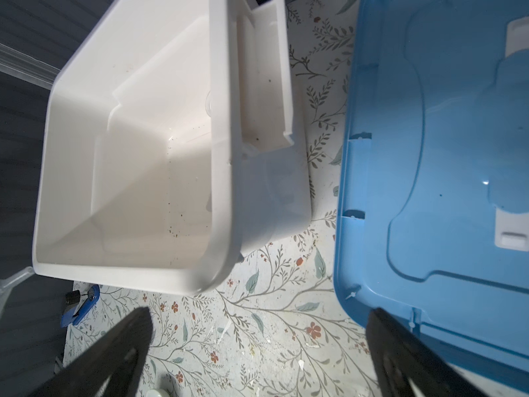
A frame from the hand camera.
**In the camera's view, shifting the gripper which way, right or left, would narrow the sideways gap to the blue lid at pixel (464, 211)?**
Right.

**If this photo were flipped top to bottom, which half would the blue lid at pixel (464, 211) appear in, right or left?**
Right.

